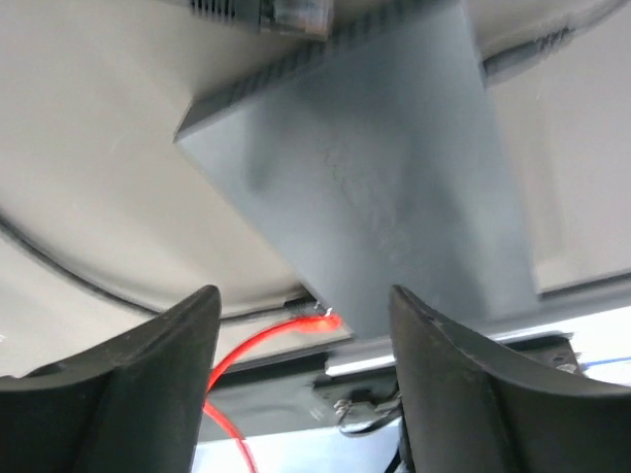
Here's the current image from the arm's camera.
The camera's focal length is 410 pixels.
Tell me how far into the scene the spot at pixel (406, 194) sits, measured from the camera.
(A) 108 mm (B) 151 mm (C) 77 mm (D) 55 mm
B
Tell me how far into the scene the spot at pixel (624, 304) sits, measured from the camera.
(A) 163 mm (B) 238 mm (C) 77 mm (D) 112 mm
B
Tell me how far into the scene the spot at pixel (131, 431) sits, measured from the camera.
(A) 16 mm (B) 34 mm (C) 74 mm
C
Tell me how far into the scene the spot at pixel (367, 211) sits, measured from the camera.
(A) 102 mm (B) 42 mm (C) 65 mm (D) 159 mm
D
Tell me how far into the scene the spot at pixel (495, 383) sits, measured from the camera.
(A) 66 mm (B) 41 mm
A
